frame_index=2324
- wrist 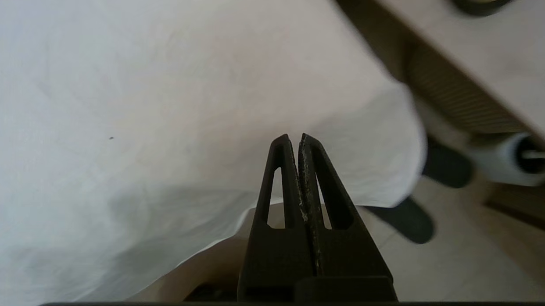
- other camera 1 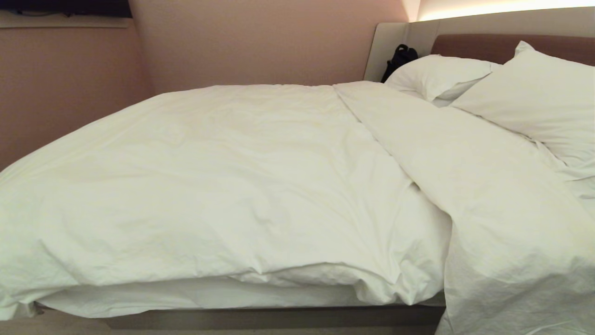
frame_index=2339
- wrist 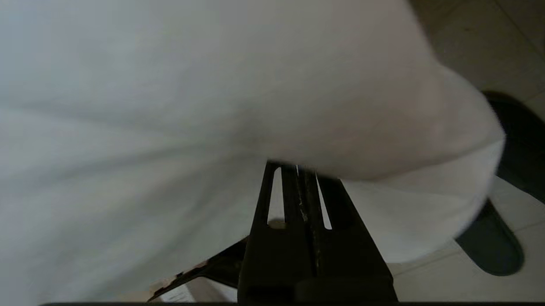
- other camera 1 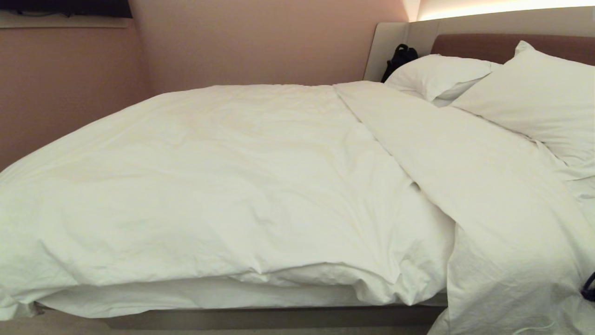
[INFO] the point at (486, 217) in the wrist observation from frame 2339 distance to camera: 59.1 cm
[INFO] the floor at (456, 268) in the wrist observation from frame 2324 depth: 81.7 cm
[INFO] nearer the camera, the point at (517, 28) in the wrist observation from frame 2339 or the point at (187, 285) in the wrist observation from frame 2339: the point at (517, 28) in the wrist observation from frame 2339
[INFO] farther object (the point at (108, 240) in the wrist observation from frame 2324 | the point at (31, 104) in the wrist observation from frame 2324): the point at (108, 240) in the wrist observation from frame 2324
